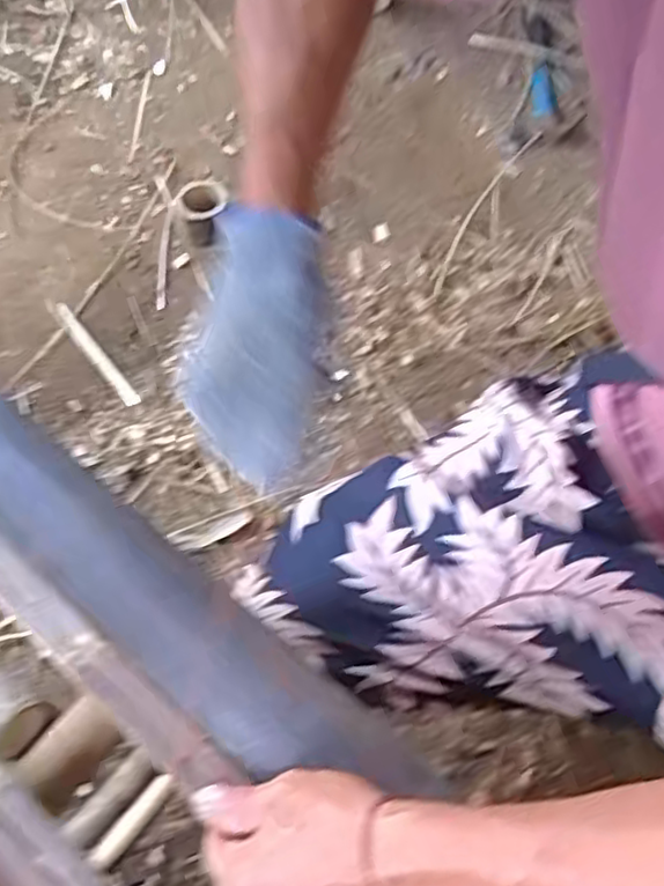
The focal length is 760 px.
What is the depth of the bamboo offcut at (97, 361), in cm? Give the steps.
Opposite edges: (55, 305), (136, 405)
True size ≈ 16.1 cm
Apparent size = √((136 − 55)² + (405 − 305)²) = 129 px
Depth = focal length × true size / apparent size = 760 × 16.1 / 129 = 94.9 cm
